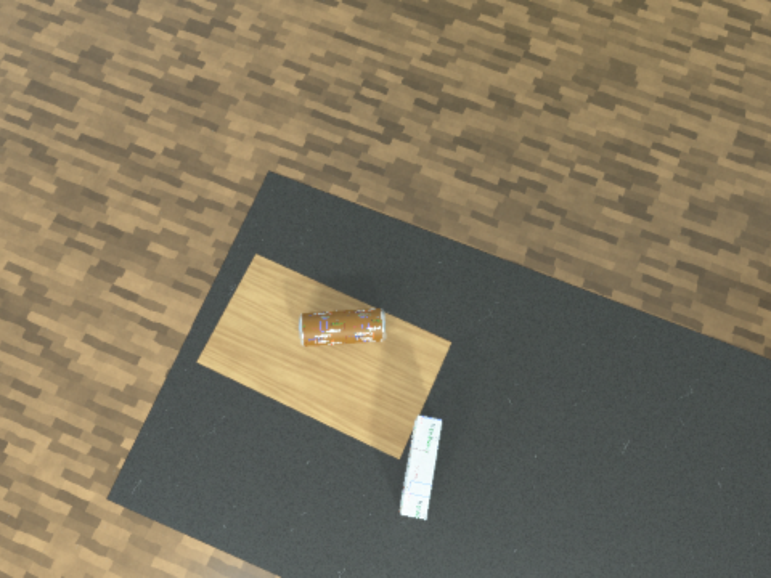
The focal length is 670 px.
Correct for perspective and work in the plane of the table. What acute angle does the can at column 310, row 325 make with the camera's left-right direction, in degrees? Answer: 4°
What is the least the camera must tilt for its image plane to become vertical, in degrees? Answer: 74°
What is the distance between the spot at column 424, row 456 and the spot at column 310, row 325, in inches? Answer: 10.4 inches
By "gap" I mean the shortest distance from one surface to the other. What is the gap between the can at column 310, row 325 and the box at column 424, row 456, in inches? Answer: 5.2 inches
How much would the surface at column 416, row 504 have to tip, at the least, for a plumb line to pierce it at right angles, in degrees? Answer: 0°
